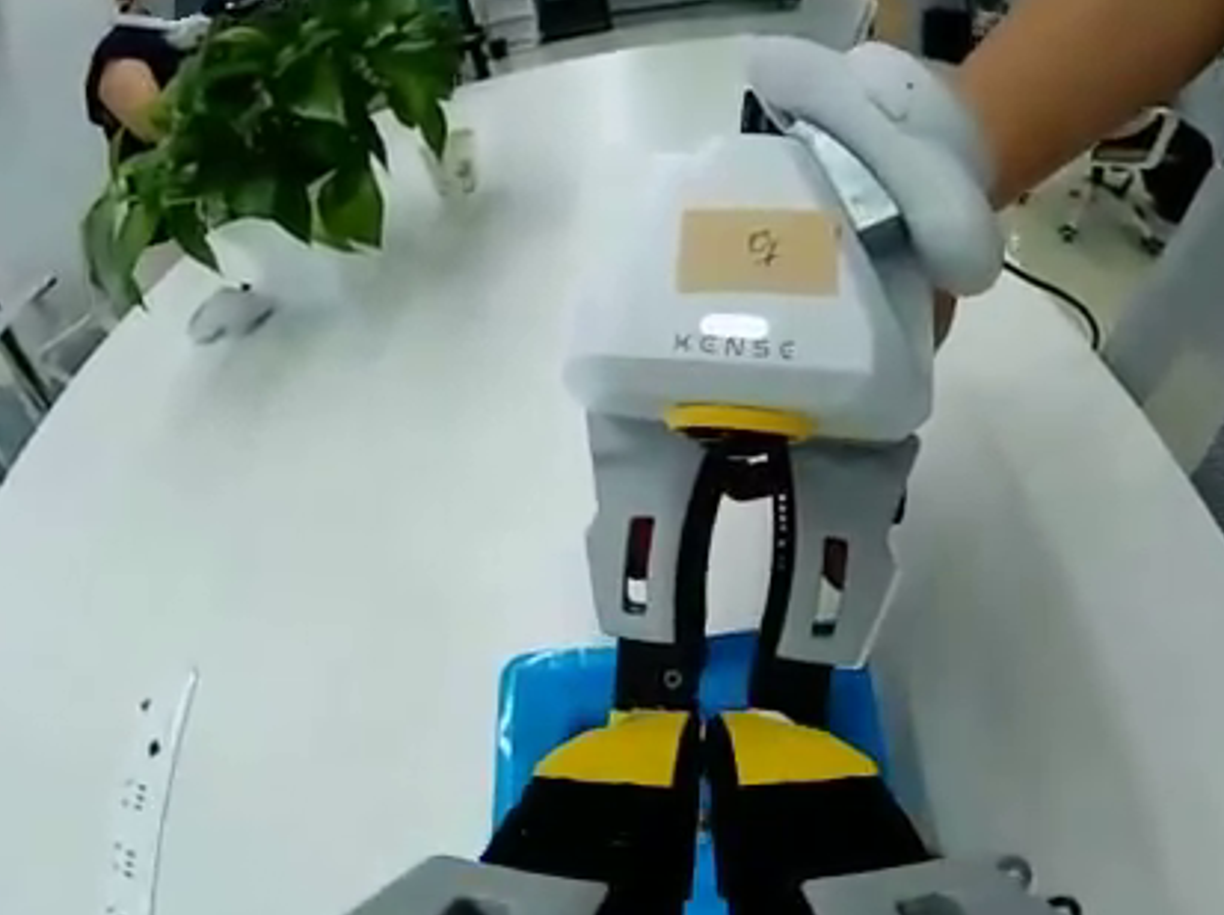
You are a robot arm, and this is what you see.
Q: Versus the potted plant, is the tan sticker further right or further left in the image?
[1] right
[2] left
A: 1
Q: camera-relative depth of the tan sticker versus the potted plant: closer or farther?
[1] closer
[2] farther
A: 1
